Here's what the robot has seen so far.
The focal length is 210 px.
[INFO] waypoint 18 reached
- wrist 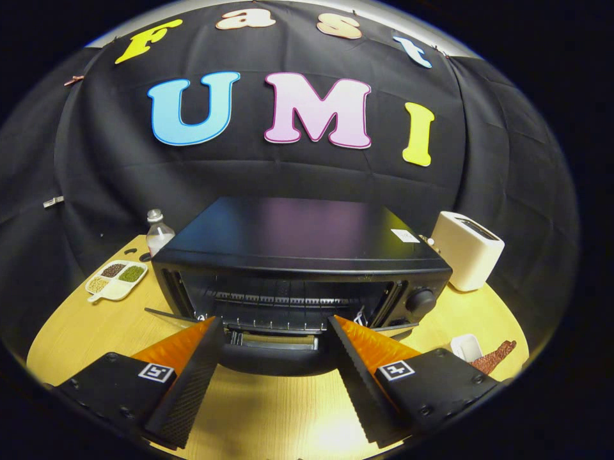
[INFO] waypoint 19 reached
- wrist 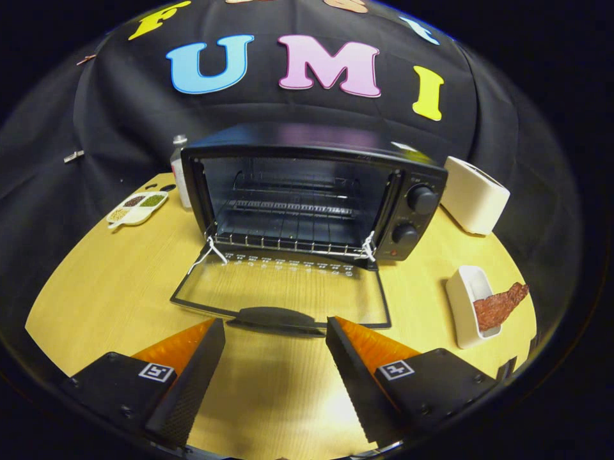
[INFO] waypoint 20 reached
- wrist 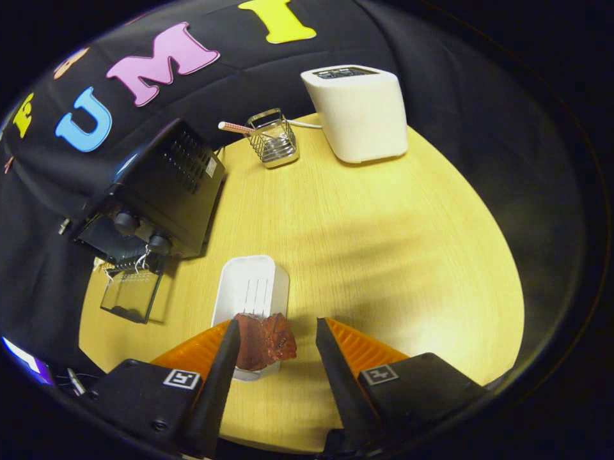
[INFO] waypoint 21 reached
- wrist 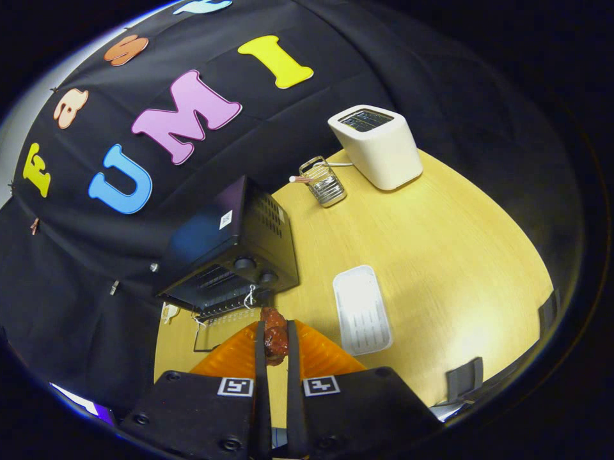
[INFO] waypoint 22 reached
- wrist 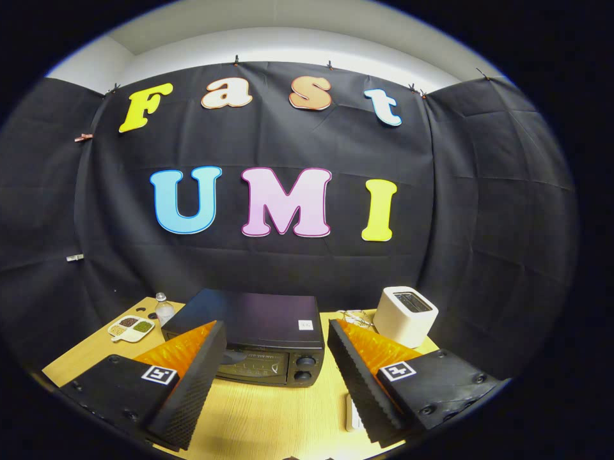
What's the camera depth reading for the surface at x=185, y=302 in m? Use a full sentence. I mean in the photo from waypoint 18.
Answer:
The camera sees the surface at x=185, y=302 at a depth of 0.193 metres.
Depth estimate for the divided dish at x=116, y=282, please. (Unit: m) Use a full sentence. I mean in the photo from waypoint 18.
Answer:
Relative to the camera, the divided dish at x=116, y=282 sits at a depth of 0.301 metres.
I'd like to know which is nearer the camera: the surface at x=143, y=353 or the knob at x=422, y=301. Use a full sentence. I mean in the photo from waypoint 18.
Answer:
Weighing the surface at x=143, y=353 against the knob at x=422, y=301 for camera distance, the nearer is the surface at x=143, y=353.
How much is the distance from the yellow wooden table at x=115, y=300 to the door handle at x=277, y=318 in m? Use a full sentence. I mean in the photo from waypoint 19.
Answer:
Between the yellow wooden table at x=115, y=300 and the door handle at x=277, y=318, the distance is 0.256 metres.
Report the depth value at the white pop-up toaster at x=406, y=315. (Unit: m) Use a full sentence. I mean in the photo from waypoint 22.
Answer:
The photo places the white pop-up toaster at x=406, y=315 at a depth of 0.478 metres.
